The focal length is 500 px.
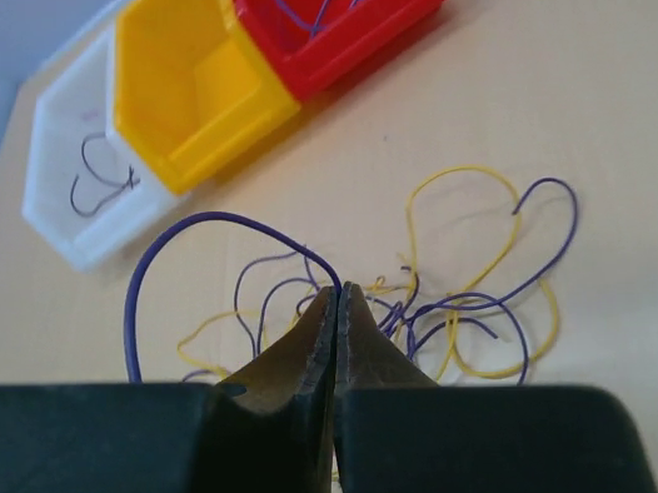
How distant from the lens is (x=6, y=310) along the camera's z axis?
0.54 m

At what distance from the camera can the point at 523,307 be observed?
0.733 feet

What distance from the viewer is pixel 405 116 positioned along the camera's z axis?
11.88 inches

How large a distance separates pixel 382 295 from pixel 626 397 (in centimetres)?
12.5

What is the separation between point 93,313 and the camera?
1.426ft

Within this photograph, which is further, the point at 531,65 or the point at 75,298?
the point at 75,298

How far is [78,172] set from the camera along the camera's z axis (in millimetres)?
470

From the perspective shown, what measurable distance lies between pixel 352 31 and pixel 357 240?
0.13 metres

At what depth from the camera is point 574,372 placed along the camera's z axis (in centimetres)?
20.2

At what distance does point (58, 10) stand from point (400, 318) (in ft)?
2.38

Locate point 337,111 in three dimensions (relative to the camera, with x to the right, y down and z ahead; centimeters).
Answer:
(0.6, -9.3, 34.0)

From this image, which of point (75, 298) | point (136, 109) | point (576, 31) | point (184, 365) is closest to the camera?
point (576, 31)

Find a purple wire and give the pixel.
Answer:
(207, 217)

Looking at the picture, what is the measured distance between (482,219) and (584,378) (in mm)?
89

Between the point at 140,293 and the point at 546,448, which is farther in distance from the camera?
the point at 140,293

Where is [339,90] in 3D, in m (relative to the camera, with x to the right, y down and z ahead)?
(0.008, -0.110, 0.345)

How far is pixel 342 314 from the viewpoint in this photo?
117 mm

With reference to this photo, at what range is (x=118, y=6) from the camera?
0.67 meters
